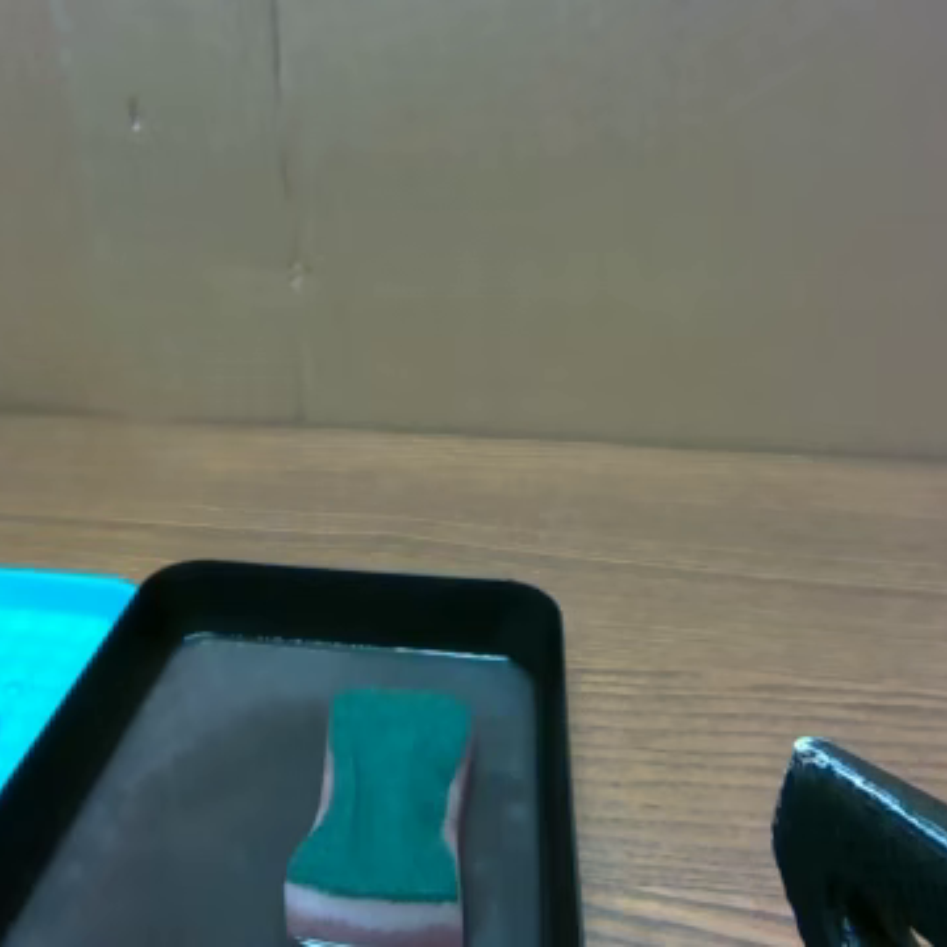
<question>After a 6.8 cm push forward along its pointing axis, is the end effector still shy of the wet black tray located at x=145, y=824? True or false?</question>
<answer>True</answer>
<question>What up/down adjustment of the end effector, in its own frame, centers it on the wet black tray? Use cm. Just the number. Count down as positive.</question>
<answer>17.6</answer>
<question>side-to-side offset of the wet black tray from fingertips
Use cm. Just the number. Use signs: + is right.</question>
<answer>-8.1</answer>
